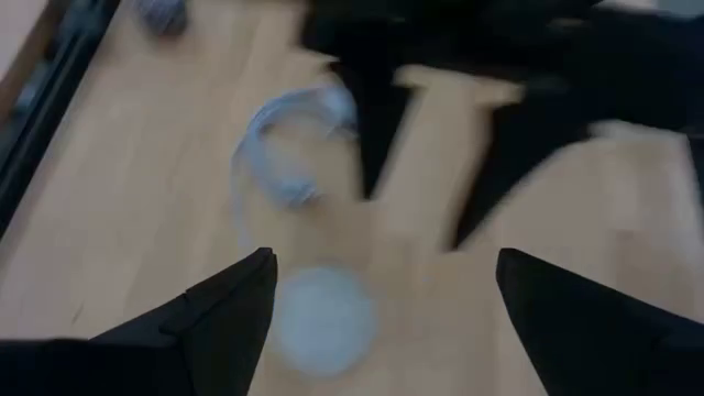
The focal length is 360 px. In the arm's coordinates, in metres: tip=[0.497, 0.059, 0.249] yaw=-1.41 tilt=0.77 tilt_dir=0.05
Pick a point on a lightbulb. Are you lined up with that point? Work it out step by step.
Lightbulb: at (322, 319)
Spot straight below the gripper: (339, 328)
Offset right in the picture ≈ -0.015 m
Offset up in the picture ≈ 0.007 m
Picture right, in the arm's axes = (cos(yaw), sin(yaw)) = (cos(-1.41), sin(-1.41)) = (0.160, -0.987)
Picture up, in the arm's axes = (-sin(yaw), cos(yaw)) = (0.987, 0.160)
Move = offset right × picture right + offset up × picture up = -0.015 × (0.160, -0.987) + 0.007 × (0.987, 0.160) = (0.005, 0.016) m
Target = tip + move = (0.497, 0.059) + (0.005, 0.016) = (0.502, 0.075) m
Distance to move = √(0.005² + 0.016²) = 0.017 m
Lined up (within 0.02 m)? 0.017 < 0.02, so yes
